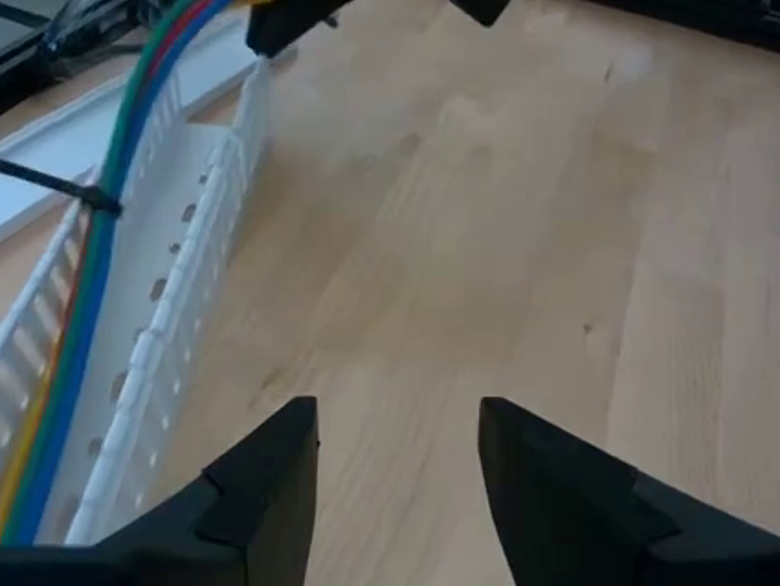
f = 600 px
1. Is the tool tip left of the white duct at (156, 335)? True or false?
false
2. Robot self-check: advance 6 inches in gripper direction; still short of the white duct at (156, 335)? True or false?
false
